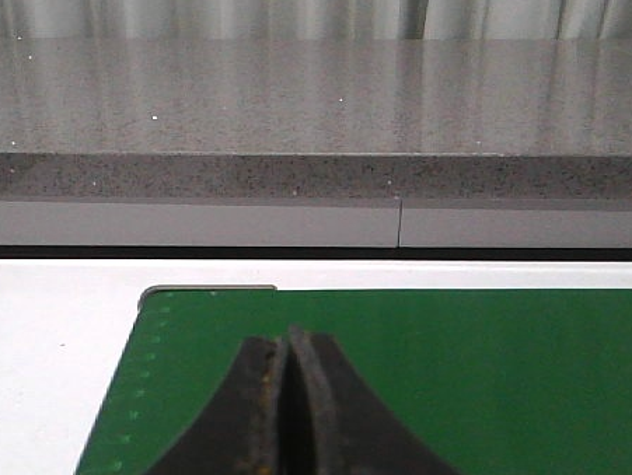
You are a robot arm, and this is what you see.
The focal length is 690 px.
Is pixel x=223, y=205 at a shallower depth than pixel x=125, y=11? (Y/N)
Y.
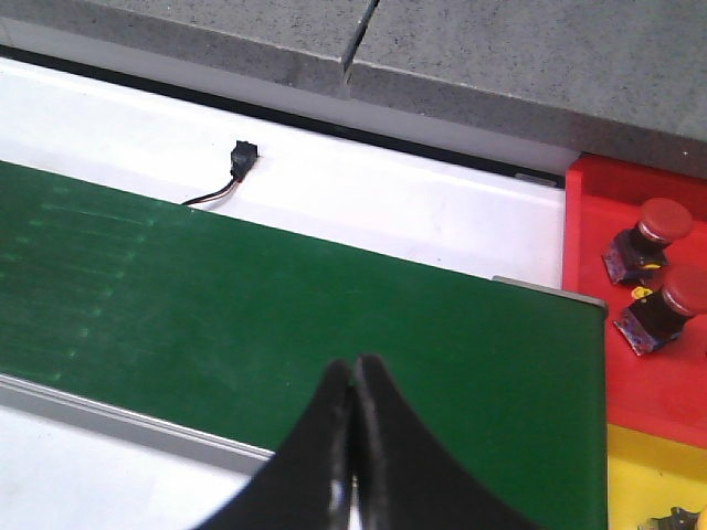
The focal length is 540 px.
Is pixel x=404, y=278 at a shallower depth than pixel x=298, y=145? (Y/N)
Y.
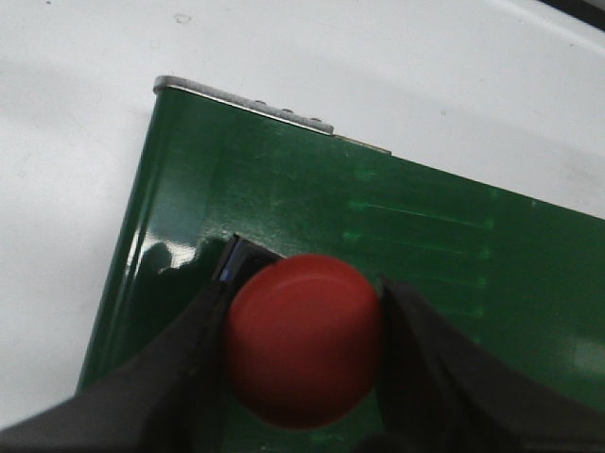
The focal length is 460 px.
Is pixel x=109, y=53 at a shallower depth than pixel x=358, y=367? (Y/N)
N.
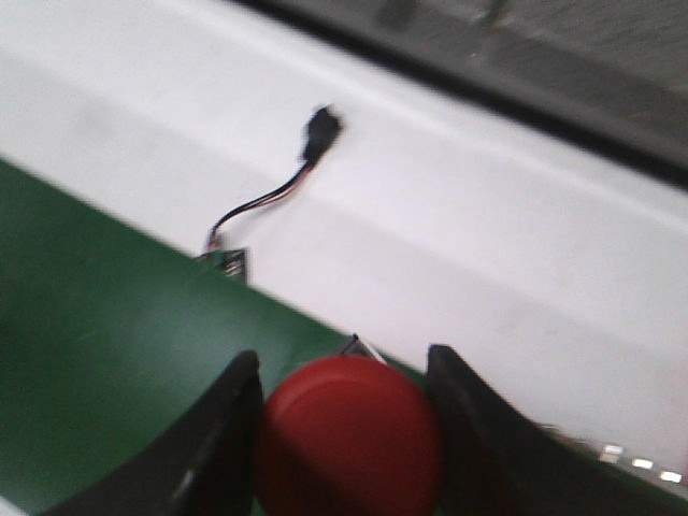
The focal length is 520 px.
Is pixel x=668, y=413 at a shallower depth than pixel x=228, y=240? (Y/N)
Y.
